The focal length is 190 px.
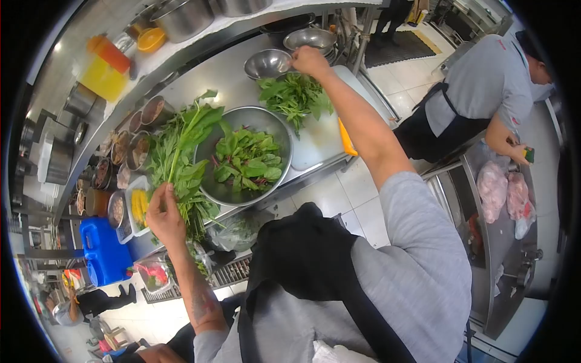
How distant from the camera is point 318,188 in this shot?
1.50 m

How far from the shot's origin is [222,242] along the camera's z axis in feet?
3.24

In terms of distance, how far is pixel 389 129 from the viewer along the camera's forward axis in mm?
295

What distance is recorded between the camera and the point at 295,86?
0.53 meters

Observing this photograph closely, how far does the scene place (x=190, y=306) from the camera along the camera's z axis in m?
0.31

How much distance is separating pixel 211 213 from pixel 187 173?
294 millimetres

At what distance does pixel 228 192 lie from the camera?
62.9cm

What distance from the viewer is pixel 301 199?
1.50 meters

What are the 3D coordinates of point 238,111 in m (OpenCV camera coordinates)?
(-0.170, -0.256, 0.569)

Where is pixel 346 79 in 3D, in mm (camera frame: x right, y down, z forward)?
(243, -463, 664)

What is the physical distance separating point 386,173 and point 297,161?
34.5 centimetres

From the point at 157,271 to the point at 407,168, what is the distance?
59.66 inches

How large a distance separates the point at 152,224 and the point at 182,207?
30.9cm

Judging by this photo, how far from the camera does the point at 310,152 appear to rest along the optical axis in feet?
1.93

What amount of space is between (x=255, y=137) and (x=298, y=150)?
148 mm

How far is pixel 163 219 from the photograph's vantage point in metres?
0.28

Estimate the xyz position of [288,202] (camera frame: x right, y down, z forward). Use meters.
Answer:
(-0.011, 0.112, 1.475)
